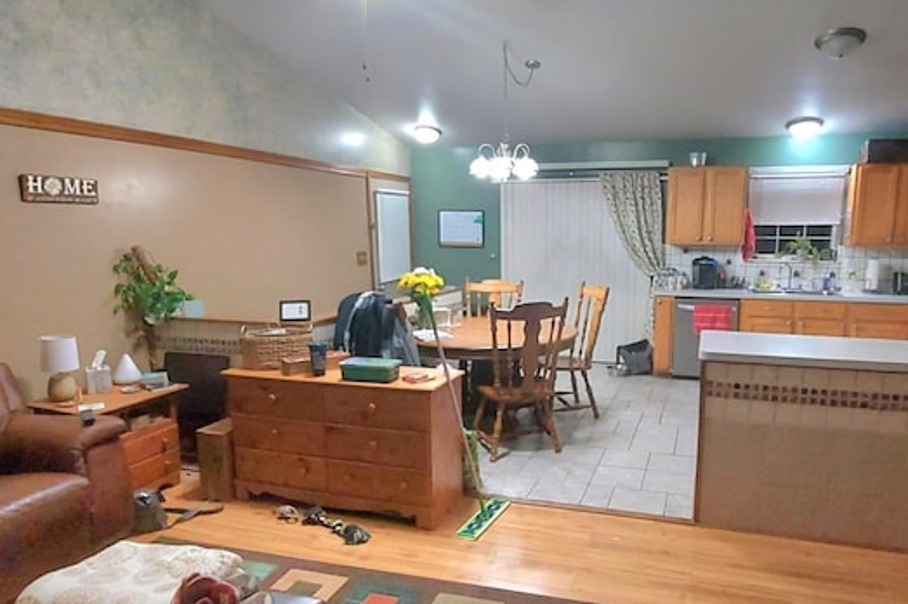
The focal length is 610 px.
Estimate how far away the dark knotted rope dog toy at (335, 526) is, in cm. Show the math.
Edge pixels: (303, 512), (369, 540)
Real span ~ 34.1 cm
Apparent span = sqrt((369 - 303)**2 + (540 - 512)**2) = 72 px
Depth = focal length * real span / apparent span = 610 * 34.1 / 72 = 288.9 cm
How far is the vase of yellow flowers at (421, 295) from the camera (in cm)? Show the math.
Edge pixels: (403, 274), (435, 332)
Real span ~ 34.2 cm
Apparent span = sqrt((435 - 403)**2 + (332 - 274)**2) = 66 px
Depth = focal length * real span / apparent span = 610 * 34.2 / 66 = 316.1 cm
